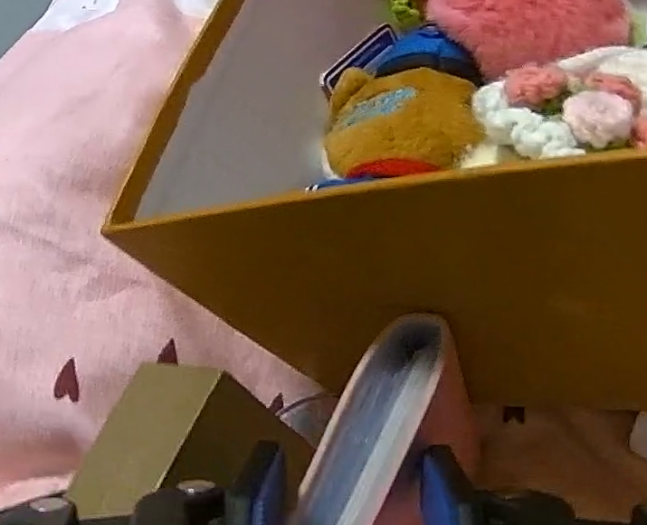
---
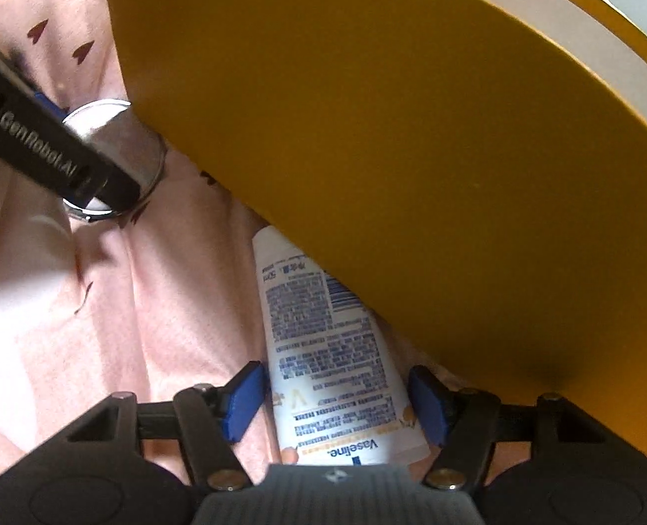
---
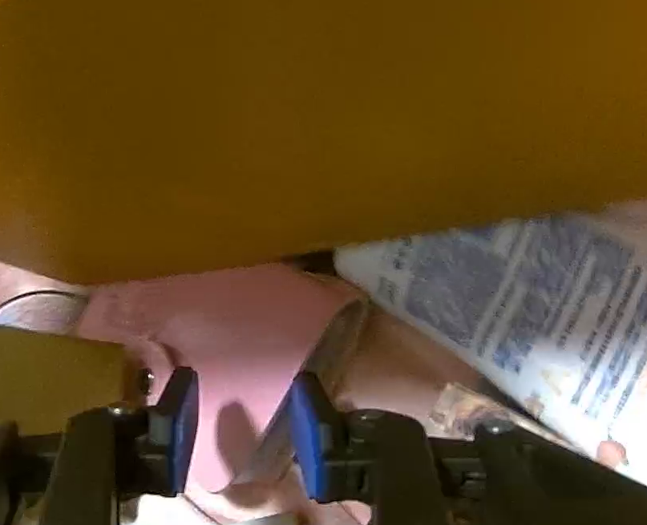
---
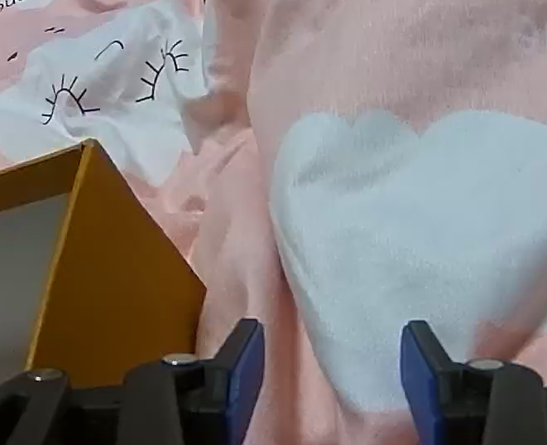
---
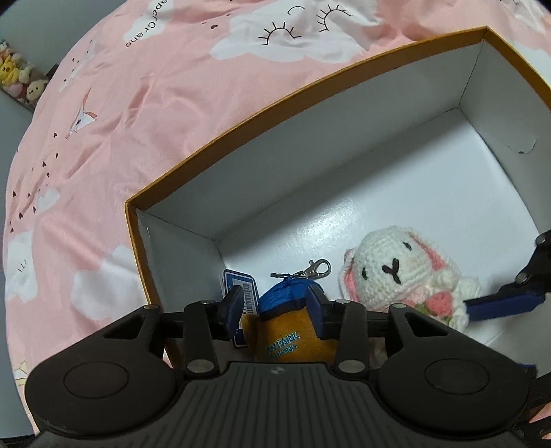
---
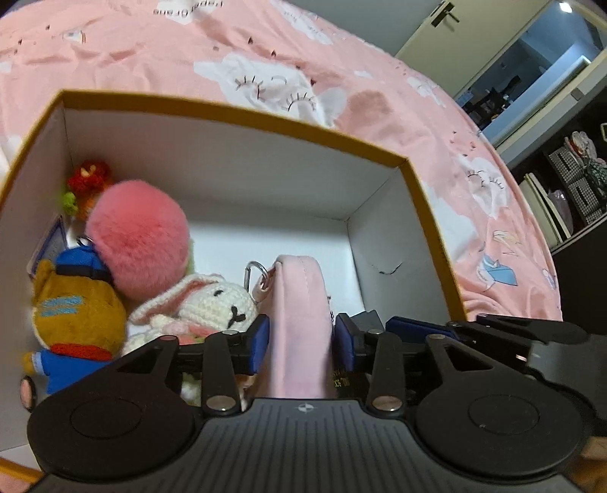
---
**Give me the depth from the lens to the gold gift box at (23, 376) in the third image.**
It's about 0.157 metres away.

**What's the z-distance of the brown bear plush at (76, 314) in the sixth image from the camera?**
Approximately 0.121 metres.

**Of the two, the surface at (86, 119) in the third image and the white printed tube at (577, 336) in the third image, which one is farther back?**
It would be the white printed tube at (577, 336) in the third image.

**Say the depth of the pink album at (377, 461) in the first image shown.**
0.138 metres from the camera.

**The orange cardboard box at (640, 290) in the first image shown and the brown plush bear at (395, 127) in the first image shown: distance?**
Estimated: 0.122 metres.

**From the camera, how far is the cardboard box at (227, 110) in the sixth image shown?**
Looks like 0.168 metres.

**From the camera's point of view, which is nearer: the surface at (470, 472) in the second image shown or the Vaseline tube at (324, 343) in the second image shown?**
Should be the surface at (470, 472) in the second image shown.

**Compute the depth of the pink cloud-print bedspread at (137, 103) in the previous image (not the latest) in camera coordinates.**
I'd say 0.283 metres.

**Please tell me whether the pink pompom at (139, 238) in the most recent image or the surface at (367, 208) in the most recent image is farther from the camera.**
That would be the surface at (367, 208) in the most recent image.

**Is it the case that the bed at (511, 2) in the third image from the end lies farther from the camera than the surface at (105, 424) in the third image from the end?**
Yep

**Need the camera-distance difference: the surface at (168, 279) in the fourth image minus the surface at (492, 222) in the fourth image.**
Around 0.059 metres deeper.

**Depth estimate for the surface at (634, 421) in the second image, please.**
0.079 metres from the camera.

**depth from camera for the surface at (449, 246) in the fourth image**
The surface at (449, 246) in the fourth image sits about 0.175 metres away.

